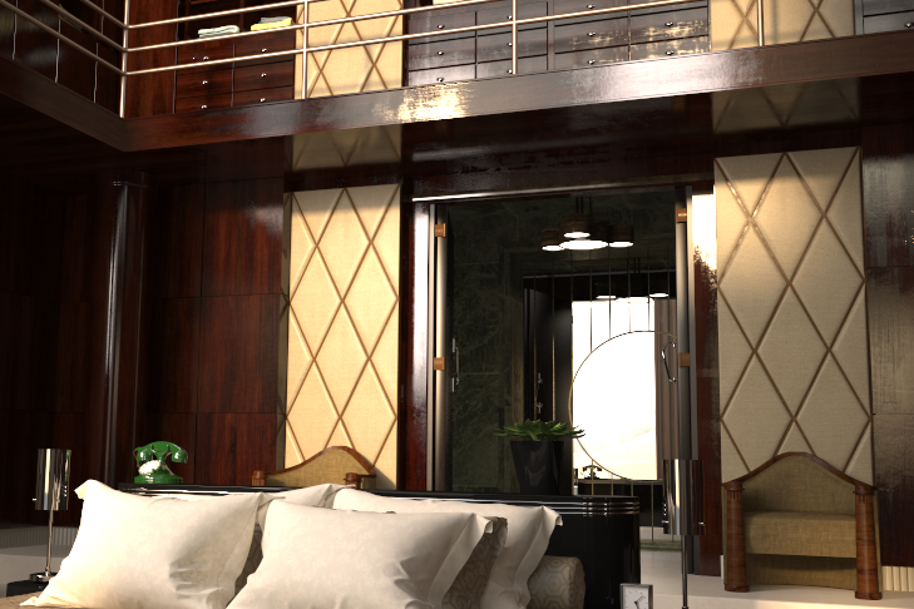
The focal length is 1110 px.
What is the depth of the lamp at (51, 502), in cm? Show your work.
Endpoints: (54, 448), (45, 582)
True size ≈ 40.1 cm
Size in the image = √((54 - 45)² + (582 - 448)²) = 134 px
Distance = focal length × true size / size in the image = 1110 × 40.1 / 134 = 332.2 cm
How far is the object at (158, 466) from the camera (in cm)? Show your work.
Endpoints: (134, 457), (187, 457)
True size ≈ 16.6 cm
Size in the image = 187 - 134 = 53 px
Distance = focal length × true size / size in the image = 1110 × 16.6 / 53 = 347.7 cm
